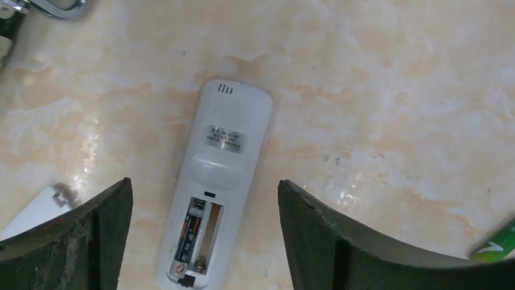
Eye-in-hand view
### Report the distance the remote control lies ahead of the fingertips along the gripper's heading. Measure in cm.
2.3 cm.

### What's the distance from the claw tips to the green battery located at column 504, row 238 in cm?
19.1 cm.

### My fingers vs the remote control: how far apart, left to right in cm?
0.7 cm right.

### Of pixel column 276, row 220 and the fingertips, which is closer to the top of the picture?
The fingertips.

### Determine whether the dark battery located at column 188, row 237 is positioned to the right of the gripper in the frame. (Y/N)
N.

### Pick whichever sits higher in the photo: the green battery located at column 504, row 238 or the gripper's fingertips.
The gripper's fingertips.

